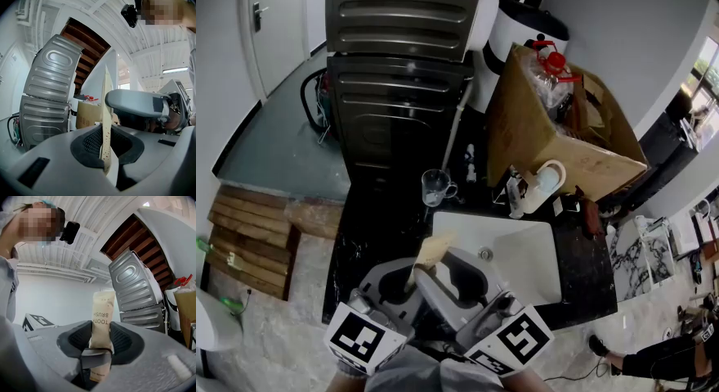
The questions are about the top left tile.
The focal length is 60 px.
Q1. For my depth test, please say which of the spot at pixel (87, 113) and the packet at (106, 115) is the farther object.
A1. the spot at pixel (87, 113)

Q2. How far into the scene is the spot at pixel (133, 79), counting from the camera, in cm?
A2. approx. 167.7 centimetres

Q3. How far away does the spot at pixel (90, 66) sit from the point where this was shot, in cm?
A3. approx. 200.8 centimetres

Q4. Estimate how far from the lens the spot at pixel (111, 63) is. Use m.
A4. approx. 1.429 metres

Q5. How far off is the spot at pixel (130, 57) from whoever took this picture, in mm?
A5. approx. 1369 millimetres

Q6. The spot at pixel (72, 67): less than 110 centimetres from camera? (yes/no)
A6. yes

